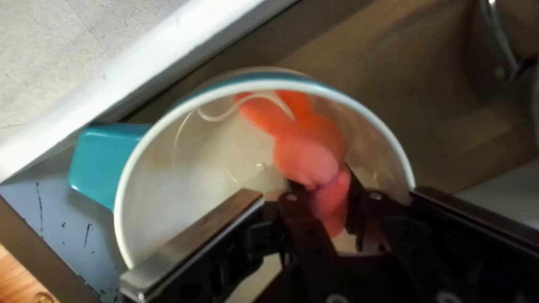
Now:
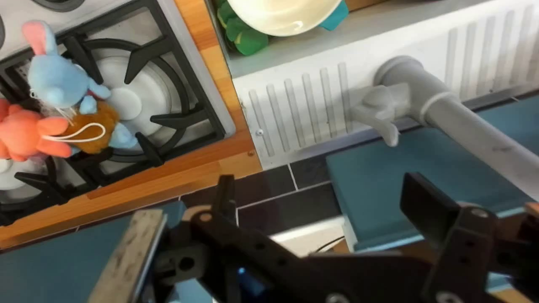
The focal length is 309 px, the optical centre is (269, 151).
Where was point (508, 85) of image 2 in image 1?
out of view
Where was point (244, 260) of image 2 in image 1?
on the gripper
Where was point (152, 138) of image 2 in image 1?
out of view
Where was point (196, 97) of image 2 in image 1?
out of view
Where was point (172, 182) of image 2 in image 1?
out of view
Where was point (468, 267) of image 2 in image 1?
on the gripper
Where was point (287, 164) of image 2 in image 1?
out of view
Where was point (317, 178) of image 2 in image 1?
out of view
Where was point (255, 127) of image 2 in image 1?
out of view
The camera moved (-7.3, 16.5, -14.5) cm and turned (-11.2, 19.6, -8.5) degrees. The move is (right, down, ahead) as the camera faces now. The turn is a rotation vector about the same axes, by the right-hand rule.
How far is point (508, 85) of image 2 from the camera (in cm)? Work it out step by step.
Same point in image 1: out of view, so can't triangulate
Estimated depth ≈ 32.3 cm
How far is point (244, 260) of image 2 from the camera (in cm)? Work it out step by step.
Same point in image 1: it moves with the camera, so can't triangulate
Estimated depth ≈ 8.8 cm
